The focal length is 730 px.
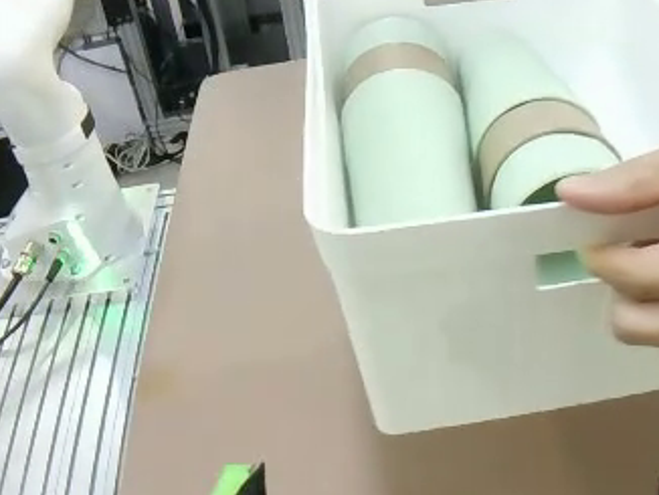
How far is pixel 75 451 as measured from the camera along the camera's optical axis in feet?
2.523

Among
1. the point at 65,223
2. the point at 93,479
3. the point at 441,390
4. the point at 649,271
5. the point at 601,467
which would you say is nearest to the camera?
the point at 649,271

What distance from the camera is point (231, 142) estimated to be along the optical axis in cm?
93.9

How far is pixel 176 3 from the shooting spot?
2710mm

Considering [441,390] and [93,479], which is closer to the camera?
[441,390]

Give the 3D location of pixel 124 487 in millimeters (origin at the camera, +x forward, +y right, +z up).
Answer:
(562, -174, -197)

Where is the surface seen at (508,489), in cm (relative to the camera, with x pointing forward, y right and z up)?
(50.3, 13.0, -18.0)

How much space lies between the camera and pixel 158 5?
2626 mm

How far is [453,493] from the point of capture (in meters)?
0.510

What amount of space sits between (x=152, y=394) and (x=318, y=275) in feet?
0.662

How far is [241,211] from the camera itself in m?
0.821

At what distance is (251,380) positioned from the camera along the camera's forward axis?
0.627 metres

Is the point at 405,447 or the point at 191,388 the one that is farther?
the point at 191,388

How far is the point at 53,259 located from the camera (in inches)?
37.71

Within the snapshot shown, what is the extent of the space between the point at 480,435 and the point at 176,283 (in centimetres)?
35.9

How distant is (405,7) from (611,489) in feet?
1.331

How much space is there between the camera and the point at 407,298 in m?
0.313

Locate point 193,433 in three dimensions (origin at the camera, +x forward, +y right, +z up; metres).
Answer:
(0.593, -0.118, -0.156)

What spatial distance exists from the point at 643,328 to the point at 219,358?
0.470m

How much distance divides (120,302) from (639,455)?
2.257 ft

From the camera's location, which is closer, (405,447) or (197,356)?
(405,447)

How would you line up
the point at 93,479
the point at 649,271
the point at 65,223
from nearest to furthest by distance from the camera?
the point at 649,271 → the point at 93,479 → the point at 65,223

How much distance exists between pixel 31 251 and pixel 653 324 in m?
0.900
